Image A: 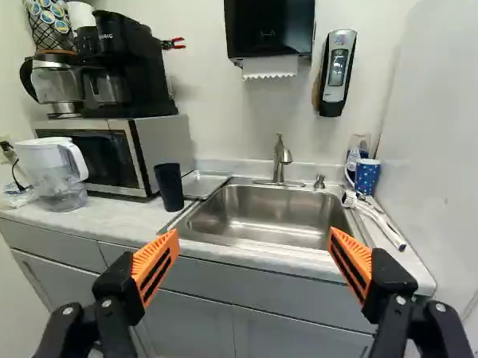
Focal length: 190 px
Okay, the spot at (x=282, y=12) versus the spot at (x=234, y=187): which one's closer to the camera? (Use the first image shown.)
spot at (x=282, y=12)
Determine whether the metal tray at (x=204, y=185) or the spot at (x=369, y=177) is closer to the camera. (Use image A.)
spot at (x=369, y=177)
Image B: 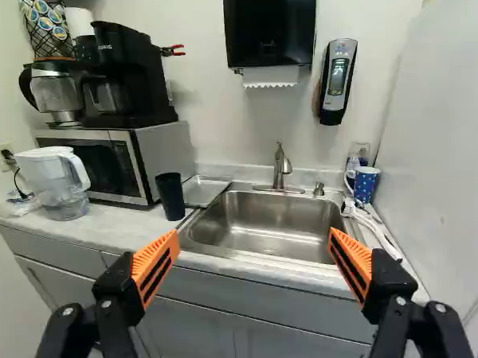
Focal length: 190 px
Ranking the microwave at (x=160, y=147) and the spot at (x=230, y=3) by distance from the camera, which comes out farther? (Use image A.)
microwave at (x=160, y=147)
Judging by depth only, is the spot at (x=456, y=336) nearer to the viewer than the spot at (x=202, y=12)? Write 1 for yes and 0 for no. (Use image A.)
1
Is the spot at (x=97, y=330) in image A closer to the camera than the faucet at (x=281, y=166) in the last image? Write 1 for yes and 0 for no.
1
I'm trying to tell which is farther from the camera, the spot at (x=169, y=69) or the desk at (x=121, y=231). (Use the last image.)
spot at (x=169, y=69)
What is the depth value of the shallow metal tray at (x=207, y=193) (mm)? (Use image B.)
940
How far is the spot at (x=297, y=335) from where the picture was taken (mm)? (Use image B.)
525
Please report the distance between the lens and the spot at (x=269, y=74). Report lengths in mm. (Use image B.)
701
